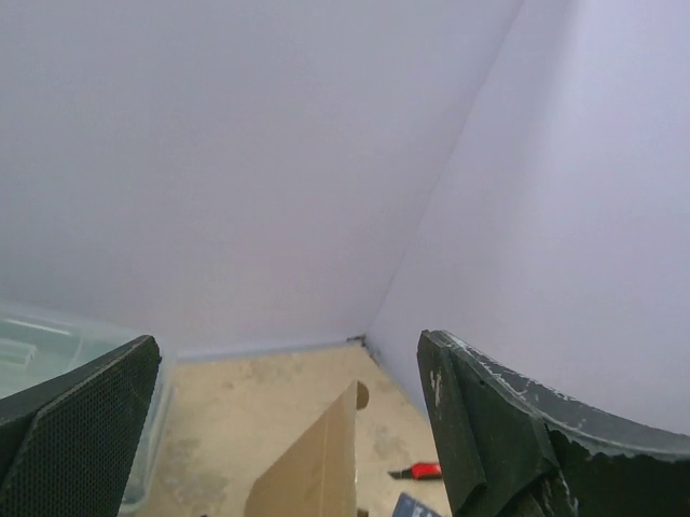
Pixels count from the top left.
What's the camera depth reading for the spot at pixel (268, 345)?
1.057 meters.
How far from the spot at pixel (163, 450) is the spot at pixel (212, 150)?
0.489 meters.
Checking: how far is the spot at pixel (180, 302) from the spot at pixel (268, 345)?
0.264 meters.
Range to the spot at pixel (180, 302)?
0.864 meters.
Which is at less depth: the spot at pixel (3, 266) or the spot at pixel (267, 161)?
The spot at pixel (3, 266).
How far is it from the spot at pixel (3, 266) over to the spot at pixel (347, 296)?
0.709 meters.
